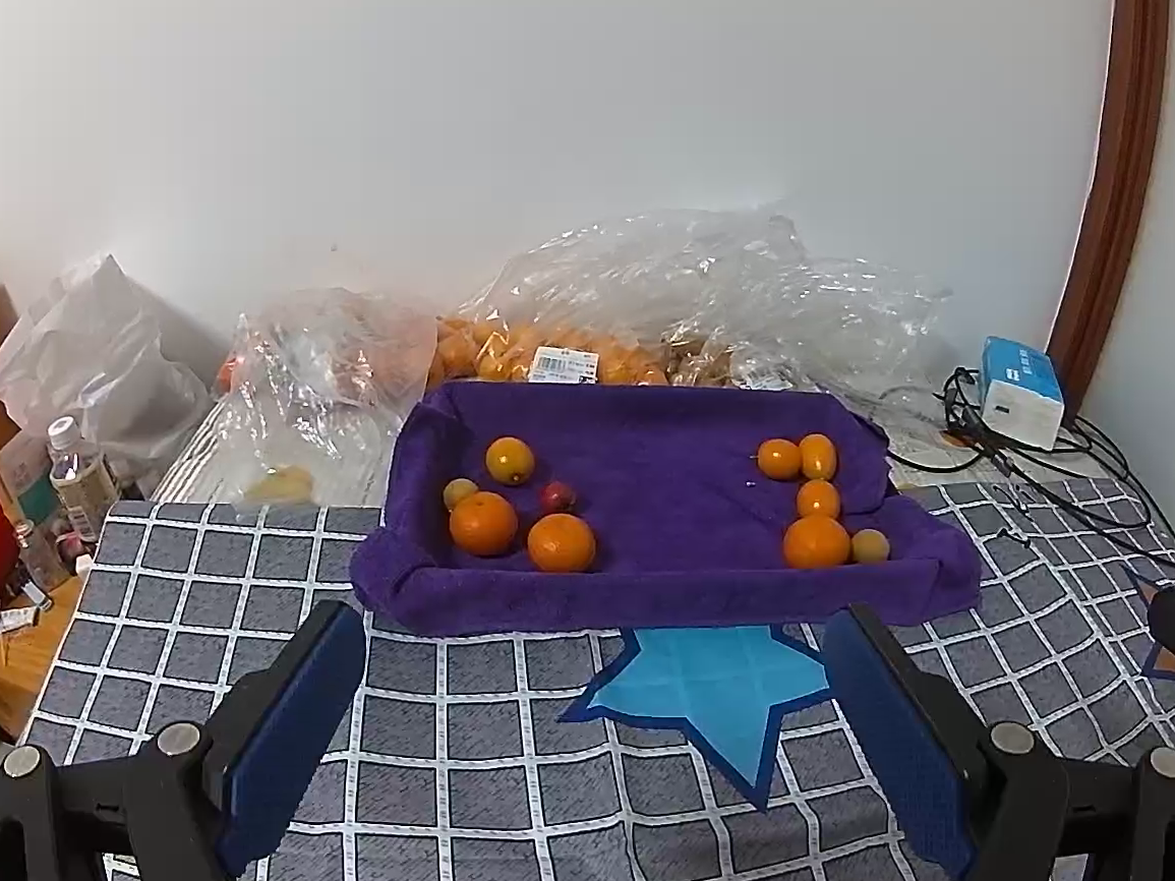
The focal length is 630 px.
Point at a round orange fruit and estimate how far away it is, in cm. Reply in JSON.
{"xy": [563, 540], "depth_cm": 35.6}
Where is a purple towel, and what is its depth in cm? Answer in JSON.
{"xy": [687, 518], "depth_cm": 41.6}
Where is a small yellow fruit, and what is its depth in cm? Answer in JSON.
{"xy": [873, 545], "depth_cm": 37.3}
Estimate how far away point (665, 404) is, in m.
0.50
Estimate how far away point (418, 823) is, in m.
0.23
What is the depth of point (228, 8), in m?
0.42
